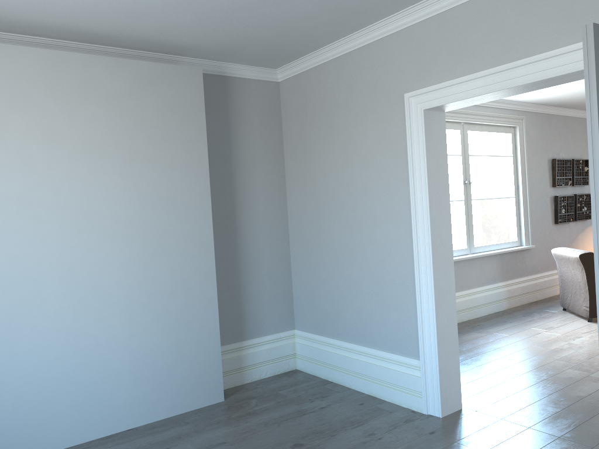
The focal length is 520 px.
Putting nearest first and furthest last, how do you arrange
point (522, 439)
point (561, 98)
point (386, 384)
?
point (522, 439) → point (386, 384) → point (561, 98)

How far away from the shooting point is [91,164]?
3.52 meters

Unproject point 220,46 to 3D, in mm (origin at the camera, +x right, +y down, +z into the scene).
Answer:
(-603, -1331, 3949)

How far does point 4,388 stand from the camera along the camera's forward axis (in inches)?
125

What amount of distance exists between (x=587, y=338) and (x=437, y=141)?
307 cm

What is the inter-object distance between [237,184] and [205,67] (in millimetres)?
1007

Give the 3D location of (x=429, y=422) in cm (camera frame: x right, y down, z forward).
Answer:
(85, 133, 342)

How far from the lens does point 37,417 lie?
3289 mm

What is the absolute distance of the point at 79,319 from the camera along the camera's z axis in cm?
345

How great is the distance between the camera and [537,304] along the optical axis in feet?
22.9

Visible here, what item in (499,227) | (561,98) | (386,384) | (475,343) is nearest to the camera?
(386,384)

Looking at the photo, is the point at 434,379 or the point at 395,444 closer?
the point at 395,444

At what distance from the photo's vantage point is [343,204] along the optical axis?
417 centimetres

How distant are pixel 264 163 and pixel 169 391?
206 cm

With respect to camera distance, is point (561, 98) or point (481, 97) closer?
point (481, 97)

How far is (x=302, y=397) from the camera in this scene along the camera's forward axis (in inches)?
159

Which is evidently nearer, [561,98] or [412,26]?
[412,26]

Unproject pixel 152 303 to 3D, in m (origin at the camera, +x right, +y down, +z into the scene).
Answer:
(-1.06, 0.59, 3.75)

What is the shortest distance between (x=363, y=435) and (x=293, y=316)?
166 cm

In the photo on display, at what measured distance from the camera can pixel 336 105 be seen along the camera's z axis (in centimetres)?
416

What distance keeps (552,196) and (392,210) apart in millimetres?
4926

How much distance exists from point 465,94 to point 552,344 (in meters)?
3.07

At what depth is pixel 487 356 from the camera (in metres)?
4.79
